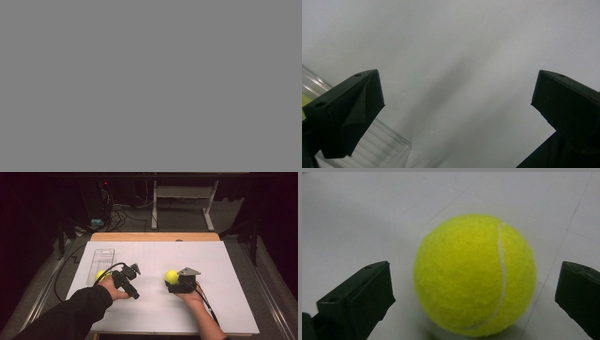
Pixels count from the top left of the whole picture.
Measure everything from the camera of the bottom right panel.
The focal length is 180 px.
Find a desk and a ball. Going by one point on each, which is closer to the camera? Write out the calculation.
Desk: pixel (365, 214), depth ≈ 18.6 cm
Ball: pixel (475, 274), depth ≈ 7.1 cm
Depths: 7.1 < 18.6
Answer: ball
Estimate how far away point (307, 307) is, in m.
0.125
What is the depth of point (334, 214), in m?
0.185
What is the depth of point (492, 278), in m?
0.071
